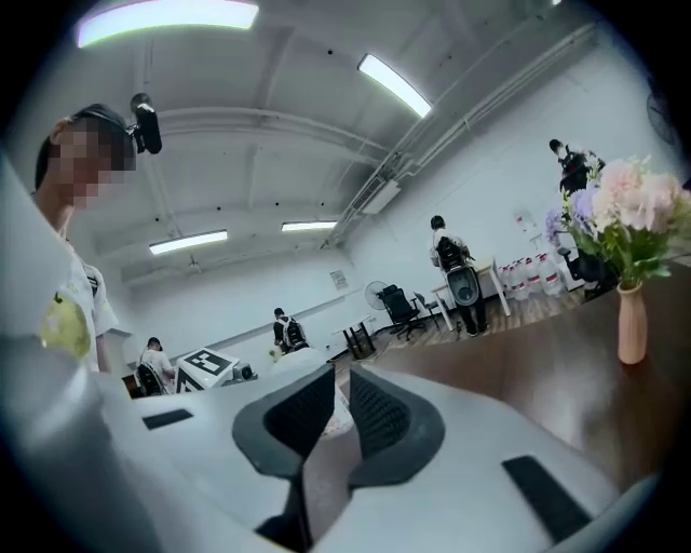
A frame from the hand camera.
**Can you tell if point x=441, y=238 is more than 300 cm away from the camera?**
No.

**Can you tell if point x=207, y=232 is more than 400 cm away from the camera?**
No.

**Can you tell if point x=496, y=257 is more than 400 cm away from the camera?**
No.

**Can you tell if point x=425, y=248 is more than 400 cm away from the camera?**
No.

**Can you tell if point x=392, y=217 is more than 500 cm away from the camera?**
No.

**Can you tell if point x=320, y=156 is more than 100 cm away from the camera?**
Yes.

